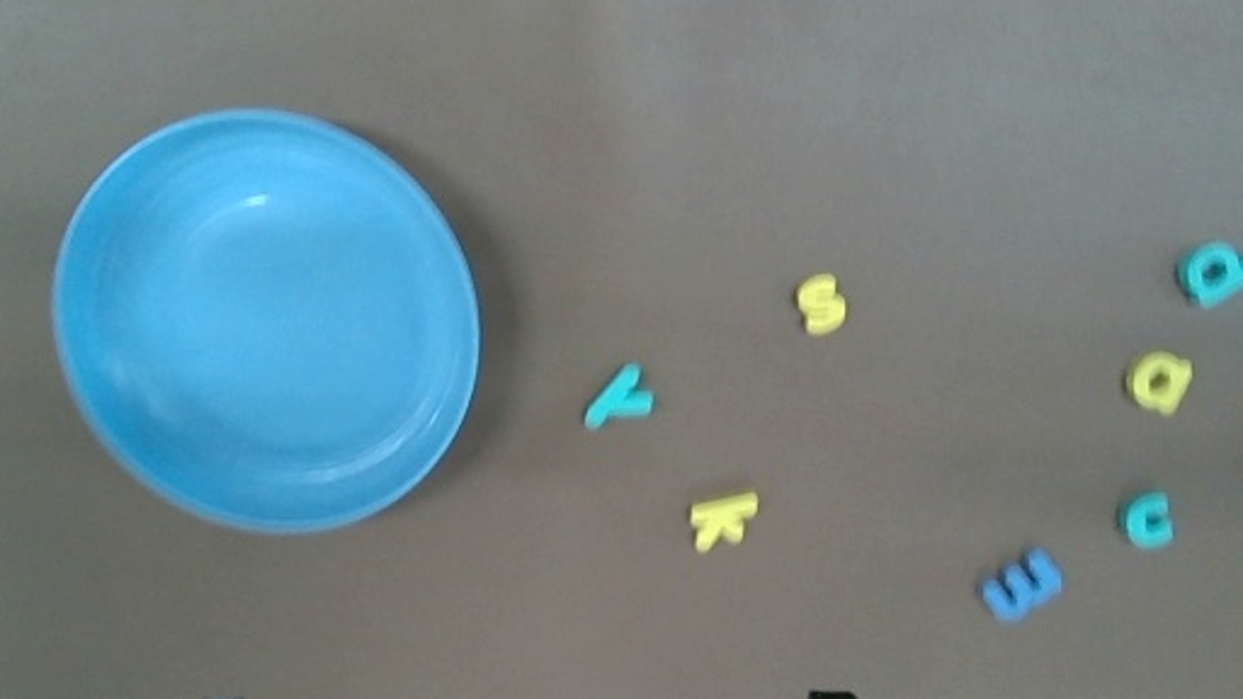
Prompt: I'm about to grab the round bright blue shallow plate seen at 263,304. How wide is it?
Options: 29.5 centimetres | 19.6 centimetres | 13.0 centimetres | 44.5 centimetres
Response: 19.6 centimetres

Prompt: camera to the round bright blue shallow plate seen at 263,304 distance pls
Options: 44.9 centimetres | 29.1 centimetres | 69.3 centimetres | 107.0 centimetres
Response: 44.9 centimetres

